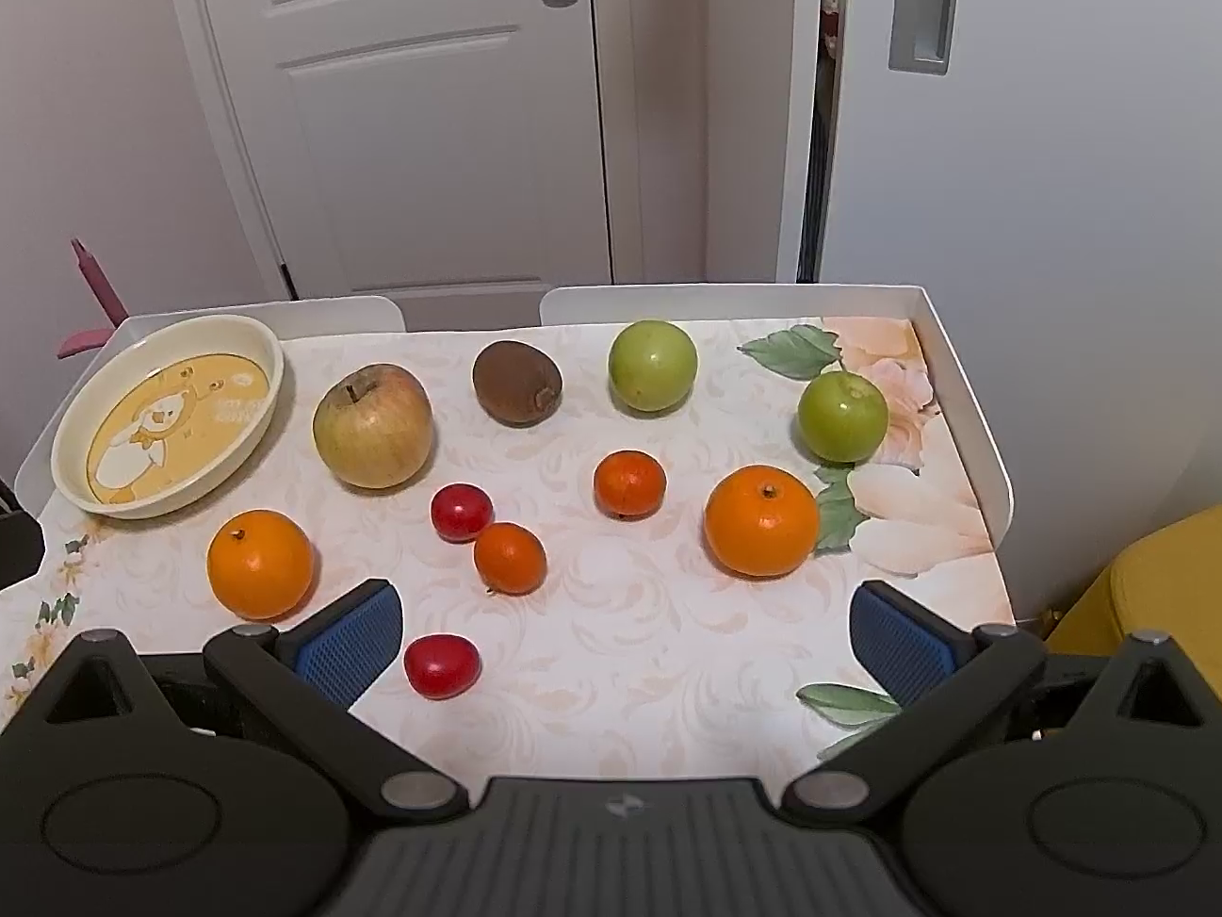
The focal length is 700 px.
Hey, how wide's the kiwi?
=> 5.6 cm
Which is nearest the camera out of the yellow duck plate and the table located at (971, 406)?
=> the table
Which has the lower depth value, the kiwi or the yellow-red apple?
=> the yellow-red apple
